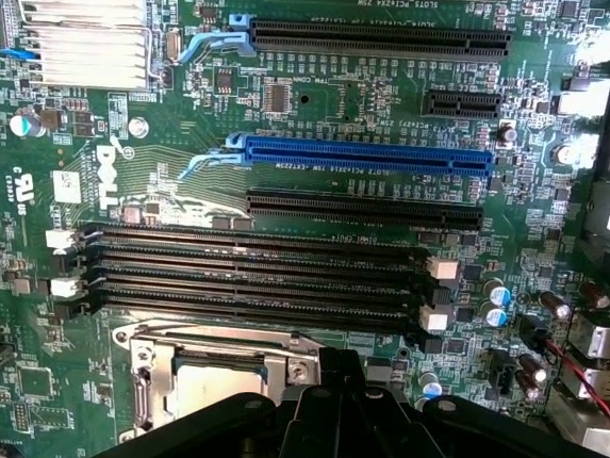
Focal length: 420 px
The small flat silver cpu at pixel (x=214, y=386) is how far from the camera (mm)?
183 millimeters
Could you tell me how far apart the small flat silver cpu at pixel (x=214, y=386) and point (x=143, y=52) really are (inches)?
5.4 inches
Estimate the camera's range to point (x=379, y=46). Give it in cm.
14.5 centimeters
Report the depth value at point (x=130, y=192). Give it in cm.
17.2 centimeters
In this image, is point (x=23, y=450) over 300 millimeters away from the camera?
no
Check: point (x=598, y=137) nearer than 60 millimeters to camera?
no
